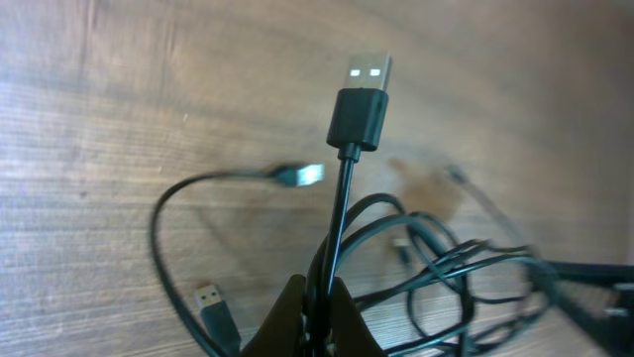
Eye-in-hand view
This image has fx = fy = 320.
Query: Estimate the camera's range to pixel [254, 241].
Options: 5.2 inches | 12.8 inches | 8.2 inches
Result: 8.2 inches
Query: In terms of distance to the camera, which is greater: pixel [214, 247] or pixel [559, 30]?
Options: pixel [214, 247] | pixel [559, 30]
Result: pixel [559, 30]
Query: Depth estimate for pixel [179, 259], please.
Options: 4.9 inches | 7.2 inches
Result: 7.2 inches
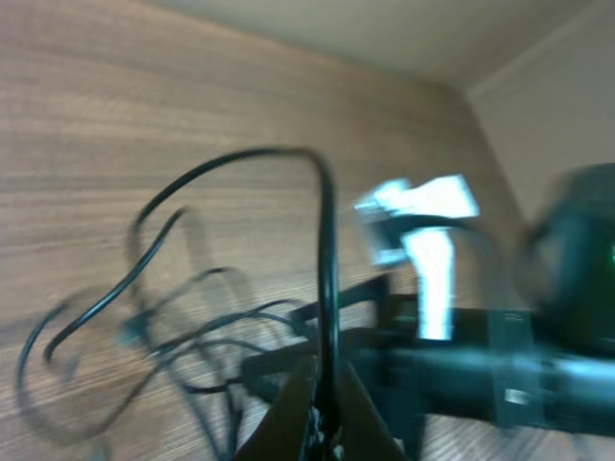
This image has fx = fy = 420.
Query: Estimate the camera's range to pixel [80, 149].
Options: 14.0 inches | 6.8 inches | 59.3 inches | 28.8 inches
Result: 14.0 inches
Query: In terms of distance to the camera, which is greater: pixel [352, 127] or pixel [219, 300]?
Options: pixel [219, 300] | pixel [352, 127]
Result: pixel [352, 127]
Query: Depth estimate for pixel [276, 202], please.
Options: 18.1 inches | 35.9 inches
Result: 18.1 inches
